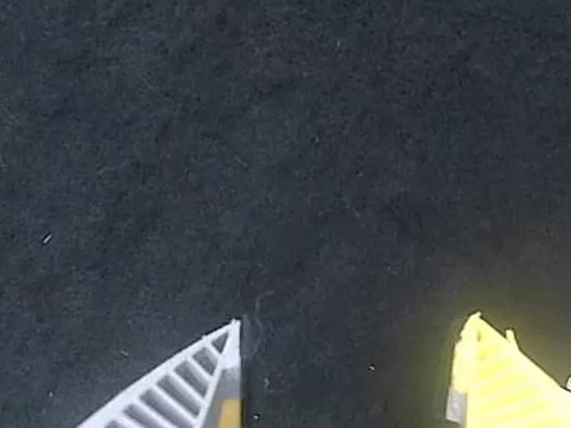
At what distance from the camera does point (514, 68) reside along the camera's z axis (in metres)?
0.231

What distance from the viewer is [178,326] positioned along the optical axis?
0.199 m

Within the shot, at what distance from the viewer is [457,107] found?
22.5 cm

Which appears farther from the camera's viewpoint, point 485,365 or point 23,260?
point 23,260

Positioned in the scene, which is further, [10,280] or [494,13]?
[494,13]

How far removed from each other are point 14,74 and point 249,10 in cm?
7.5

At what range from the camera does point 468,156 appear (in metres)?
0.220

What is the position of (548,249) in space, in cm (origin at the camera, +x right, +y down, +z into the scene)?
(8.0, 1.1, 21.2)

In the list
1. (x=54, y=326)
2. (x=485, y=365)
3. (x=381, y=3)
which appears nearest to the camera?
(x=485, y=365)

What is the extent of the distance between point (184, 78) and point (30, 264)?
73 millimetres

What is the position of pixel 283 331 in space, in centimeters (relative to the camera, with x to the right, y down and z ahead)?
(0.0, 3.4, 20.0)

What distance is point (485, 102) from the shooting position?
226mm

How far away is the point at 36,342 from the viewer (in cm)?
19.6

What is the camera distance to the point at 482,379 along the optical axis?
0.115 m

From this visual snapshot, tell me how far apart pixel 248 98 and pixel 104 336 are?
8.4cm

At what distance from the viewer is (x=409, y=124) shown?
22.2 centimetres

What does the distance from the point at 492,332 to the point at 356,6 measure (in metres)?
0.140

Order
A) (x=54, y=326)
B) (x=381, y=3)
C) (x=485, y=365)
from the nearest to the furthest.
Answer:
(x=485, y=365), (x=54, y=326), (x=381, y=3)

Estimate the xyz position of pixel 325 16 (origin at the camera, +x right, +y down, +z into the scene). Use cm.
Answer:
(1.3, -6.5, 23.2)

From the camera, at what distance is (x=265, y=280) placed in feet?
0.670

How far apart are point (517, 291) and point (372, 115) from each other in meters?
0.070

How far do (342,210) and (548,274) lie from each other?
0.065 m
